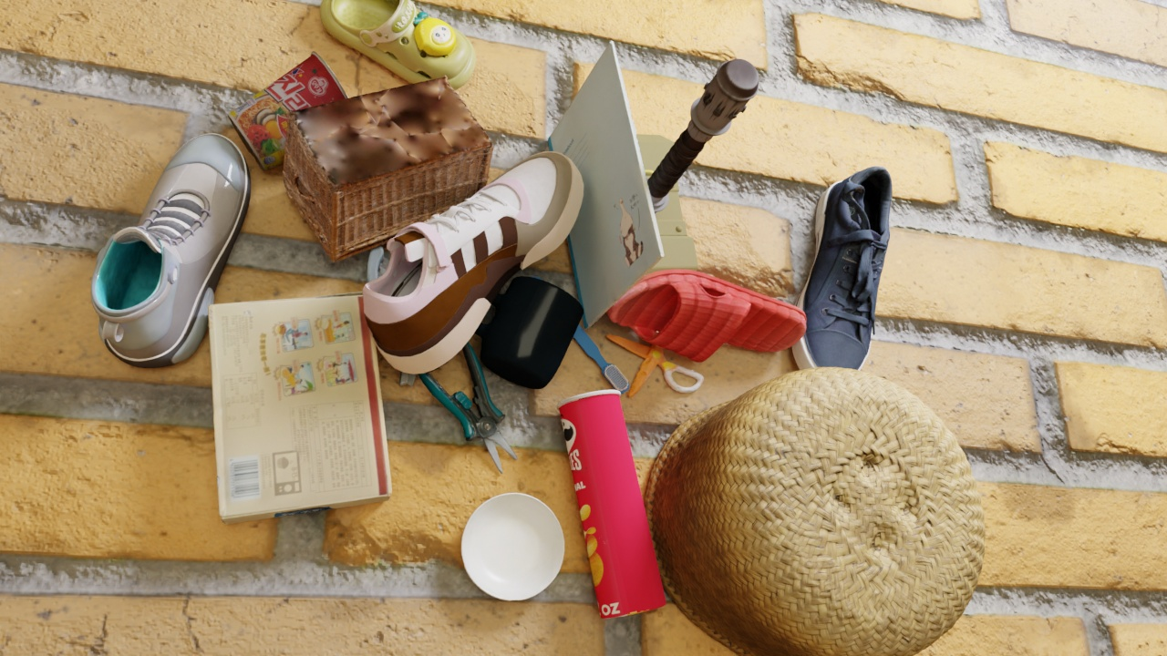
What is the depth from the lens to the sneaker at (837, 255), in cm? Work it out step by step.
Edge pixels: (863, 169), (828, 366)
Real span parallel to the image plane ≈ 24.1 cm
Span in the image = sqrt((863 - 828)^2 + (366 - 169)^2) = 200 px
Focal length ≈ 840 px
Distance from the camera = focal length * real span / span in the image = 840 * 24.1 / 200 = 101.2 cm
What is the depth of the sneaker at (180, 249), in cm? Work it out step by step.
Edge pixels: (212, 132), (131, 364)
Real span parallel to the image plane ≈ 23.0 cm
Span in the image = sqrt((212 - 131)^2 + (364 - 132)^2) = 246 px
Distance from the camera = focal length * real span / span in the image = 840 * 23.0 / 246 = 78.5 cm
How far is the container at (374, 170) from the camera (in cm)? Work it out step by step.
Edge pixels: (292, 202), (467, 107)
Real span parallel to the image plane ≈ 20.8 cm
Span in the image = sqrt((467 - 292)^2 + (202 - 107)^2) = 199 px
Distance from the camera = focal length * real span / span in the image = 840 * 20.8 / 199 = 87.8 cm
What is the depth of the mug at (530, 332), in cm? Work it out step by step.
Edge pixels: (554, 284), (502, 378)
Real span parallel to the image plane ≈ 11.3 cm
Span in the image = sqrt((554 - 502)^2 + (378 - 284)^2) = 107 px
Distance from the camera = focal length * real span / span in the image = 840 * 11.3 / 107 = 88.7 cm
